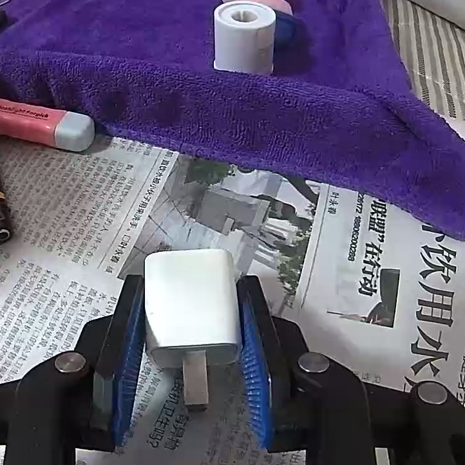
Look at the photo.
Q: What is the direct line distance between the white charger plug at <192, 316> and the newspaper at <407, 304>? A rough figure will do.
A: Roughly 77 millimetres.
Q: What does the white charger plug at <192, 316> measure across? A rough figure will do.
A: Roughly 25 millimetres.
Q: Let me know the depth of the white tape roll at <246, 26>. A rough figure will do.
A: Roughly 164 millimetres.
